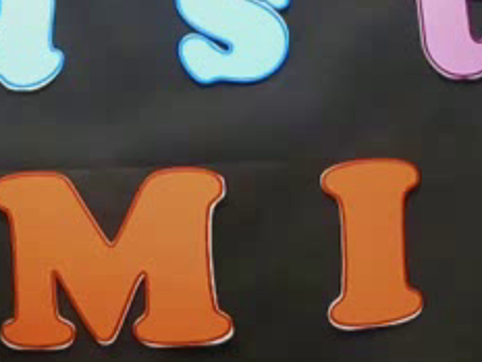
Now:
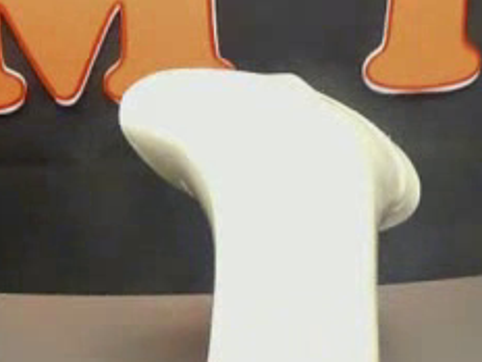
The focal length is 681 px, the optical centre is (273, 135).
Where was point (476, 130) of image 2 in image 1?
[426, 349]
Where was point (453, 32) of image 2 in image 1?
[397, 279]
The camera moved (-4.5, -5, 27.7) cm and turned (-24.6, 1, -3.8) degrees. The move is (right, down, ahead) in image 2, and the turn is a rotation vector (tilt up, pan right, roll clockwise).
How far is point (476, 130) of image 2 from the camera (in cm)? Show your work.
Match in image 1: (426, 349)
Lens distortion: too large to triangulate
Estimated depth ≈ 91.3 cm
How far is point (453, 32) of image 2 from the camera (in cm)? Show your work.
Match in image 1: (397, 279)
Lens distortion: too large to triangulate
Estimated depth ≈ 86.5 cm
